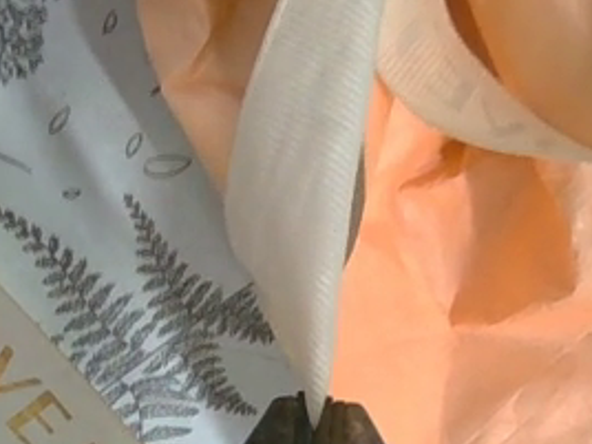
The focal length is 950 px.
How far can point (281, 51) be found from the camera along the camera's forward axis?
12.3cm

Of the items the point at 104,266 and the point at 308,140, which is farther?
the point at 104,266

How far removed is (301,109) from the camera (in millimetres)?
122

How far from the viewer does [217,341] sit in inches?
8.45

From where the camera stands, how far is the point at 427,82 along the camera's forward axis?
17.4cm

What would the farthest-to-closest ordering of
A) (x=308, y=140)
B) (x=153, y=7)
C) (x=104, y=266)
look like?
1. (x=104, y=266)
2. (x=153, y=7)
3. (x=308, y=140)

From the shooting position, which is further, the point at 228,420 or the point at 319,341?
the point at 228,420

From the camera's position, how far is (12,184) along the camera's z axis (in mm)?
189

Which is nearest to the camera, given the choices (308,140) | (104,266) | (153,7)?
(308,140)

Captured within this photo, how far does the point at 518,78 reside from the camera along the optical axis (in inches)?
6.99

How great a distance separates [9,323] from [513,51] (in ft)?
0.366

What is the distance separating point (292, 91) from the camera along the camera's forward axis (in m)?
0.122

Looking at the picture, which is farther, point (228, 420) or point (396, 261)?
point (228, 420)

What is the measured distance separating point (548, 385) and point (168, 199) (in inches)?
3.53

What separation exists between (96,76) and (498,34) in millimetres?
78

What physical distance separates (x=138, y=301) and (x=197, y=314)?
0.046 ft

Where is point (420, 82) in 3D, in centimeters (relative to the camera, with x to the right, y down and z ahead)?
(2.3, -2.5, 17.4)

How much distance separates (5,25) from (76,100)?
0.019 m

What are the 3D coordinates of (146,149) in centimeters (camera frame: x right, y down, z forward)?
(-3.0, -1.5, 19.8)

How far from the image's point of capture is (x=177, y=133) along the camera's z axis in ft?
0.655

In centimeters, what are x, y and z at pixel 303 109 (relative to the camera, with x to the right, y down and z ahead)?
(0.1, -1.4, 12.2)

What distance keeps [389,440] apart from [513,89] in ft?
0.242

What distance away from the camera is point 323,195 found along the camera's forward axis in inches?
4.82
